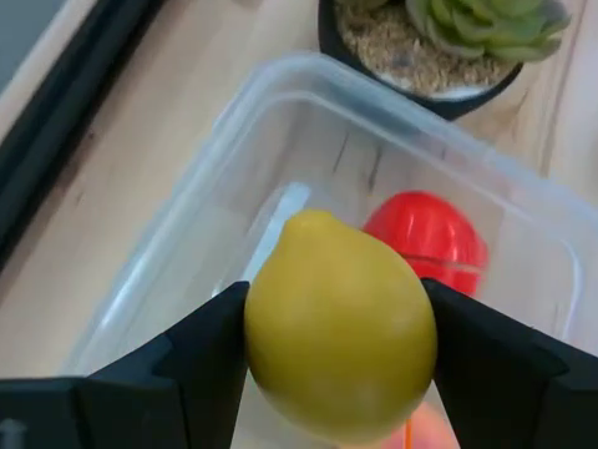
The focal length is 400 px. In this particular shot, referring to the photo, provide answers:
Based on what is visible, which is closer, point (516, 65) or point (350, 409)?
point (350, 409)

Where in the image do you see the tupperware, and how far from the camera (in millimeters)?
(522,225), 234 millimeters

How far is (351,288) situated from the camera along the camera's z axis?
0.08 metres

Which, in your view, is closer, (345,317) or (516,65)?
(345,317)

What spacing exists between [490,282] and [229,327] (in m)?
0.18

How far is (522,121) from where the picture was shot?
0.25 metres

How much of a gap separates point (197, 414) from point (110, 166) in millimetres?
169

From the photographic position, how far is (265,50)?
9.19 inches

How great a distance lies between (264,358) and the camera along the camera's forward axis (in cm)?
8.3

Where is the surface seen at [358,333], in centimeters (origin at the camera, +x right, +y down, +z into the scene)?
(1.1, 2.1, 7.7)

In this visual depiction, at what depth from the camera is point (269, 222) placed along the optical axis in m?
0.21

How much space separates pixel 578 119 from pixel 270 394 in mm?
275

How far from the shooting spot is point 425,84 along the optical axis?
0.17 meters

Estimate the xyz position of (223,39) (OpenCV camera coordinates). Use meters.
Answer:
(-0.043, -0.106, 0.231)

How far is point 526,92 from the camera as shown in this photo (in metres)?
0.26

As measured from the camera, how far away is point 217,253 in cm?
20.1

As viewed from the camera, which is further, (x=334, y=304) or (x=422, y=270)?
(x=422, y=270)

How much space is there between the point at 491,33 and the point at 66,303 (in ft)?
0.72
